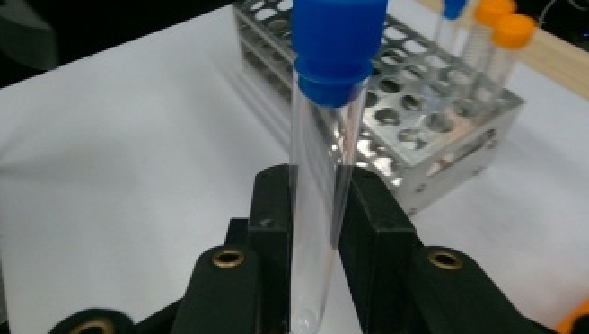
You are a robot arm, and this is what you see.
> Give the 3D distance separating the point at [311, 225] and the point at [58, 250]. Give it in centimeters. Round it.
29 cm
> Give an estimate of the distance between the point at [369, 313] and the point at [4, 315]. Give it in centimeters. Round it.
123 cm
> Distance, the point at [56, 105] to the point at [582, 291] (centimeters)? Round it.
49 cm
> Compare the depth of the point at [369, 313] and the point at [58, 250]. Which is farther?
the point at [58, 250]
